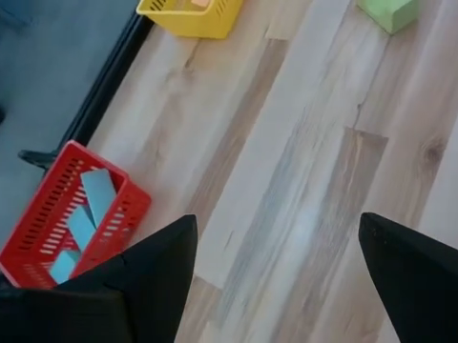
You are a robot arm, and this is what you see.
Question: A vertical line sweeps across the photo from right to left. Which does it reach last, the light blue block located at x=67, y=260 or the notched light green block located at x=393, y=13?
Answer: the light blue block

Question: If the wrist camera rolled 180 degrees about its lens axis, on which side of the light blue block located at x=67, y=260 would the notched light green block located at x=393, y=13 appear, right or left?
Answer: left

